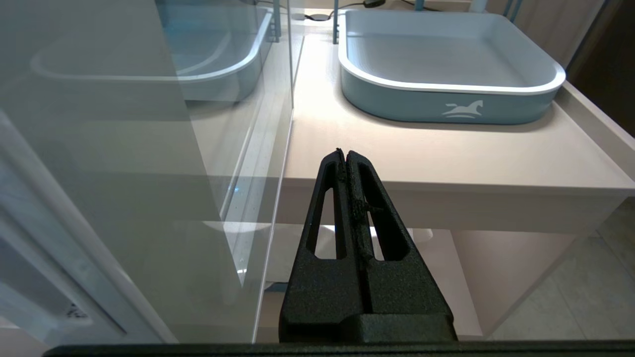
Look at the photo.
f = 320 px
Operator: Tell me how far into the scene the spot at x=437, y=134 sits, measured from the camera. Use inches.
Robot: The spot at x=437, y=134 sits about 17.9 in away.
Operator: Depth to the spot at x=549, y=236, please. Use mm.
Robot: About 526 mm from the camera.
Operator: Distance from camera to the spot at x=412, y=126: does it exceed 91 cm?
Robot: No.
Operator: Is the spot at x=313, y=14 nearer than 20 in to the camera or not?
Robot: No.
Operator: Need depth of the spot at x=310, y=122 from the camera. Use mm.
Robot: 473 mm from the camera.
